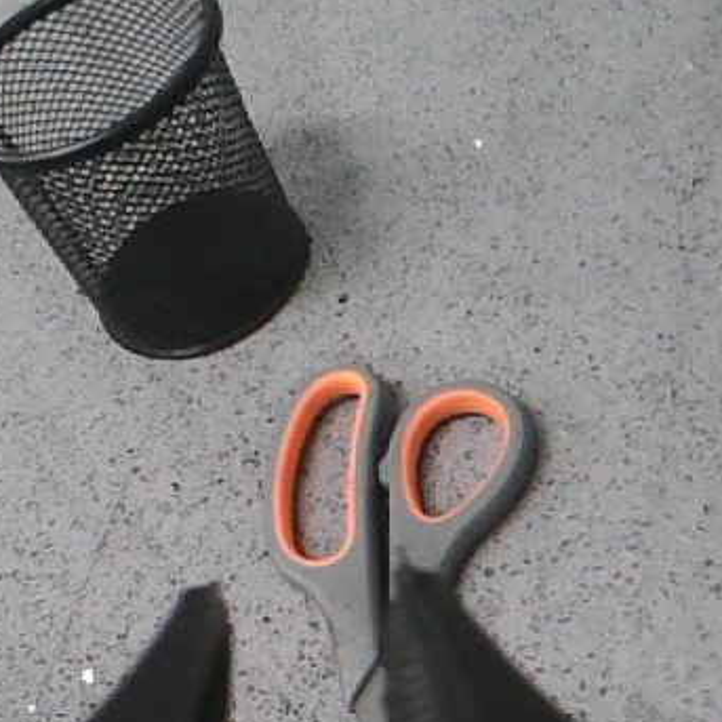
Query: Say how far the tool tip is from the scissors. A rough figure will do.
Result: Approx. 16 centimeters
